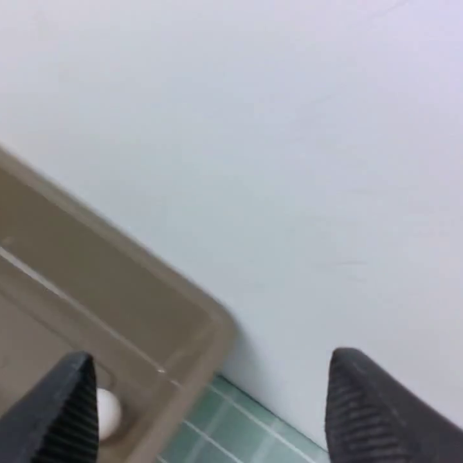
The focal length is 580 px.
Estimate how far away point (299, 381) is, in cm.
48.1
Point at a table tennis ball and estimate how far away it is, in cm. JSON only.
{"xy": [108, 409], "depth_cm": 43.3}
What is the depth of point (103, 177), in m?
0.46
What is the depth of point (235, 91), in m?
0.34
